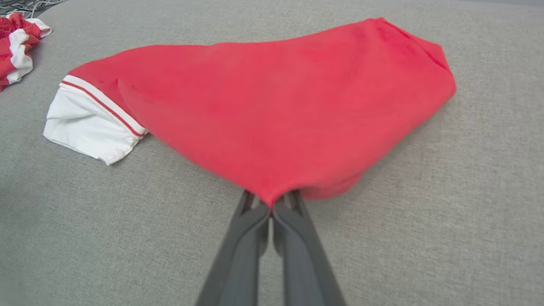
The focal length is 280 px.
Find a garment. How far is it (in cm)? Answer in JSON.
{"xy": [284, 113], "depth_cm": 24.7}
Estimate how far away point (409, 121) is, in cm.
22.9
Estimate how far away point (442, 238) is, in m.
0.211
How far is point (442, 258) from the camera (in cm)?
20.5
